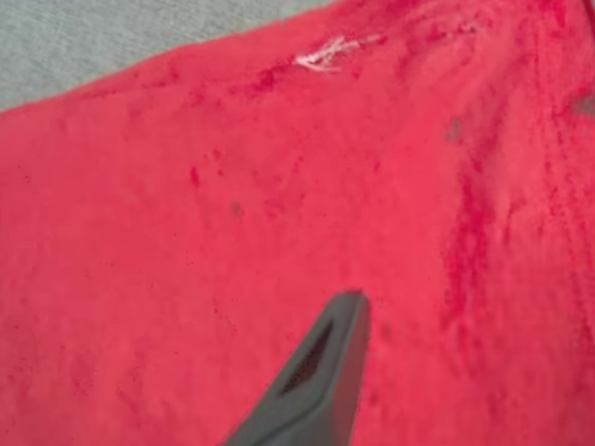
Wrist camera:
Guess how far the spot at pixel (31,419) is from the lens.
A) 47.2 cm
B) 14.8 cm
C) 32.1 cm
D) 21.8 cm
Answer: D)
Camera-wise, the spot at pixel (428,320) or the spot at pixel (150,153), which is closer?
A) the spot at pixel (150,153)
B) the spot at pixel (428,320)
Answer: B)
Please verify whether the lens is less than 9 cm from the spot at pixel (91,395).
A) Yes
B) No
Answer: B)
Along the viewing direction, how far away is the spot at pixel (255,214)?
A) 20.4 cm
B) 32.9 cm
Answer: A)
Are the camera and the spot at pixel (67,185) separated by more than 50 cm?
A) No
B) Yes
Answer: A)
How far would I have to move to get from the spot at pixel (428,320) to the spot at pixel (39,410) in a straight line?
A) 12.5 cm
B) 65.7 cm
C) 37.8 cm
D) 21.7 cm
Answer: A)
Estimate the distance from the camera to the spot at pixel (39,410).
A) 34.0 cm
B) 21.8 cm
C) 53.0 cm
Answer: B)
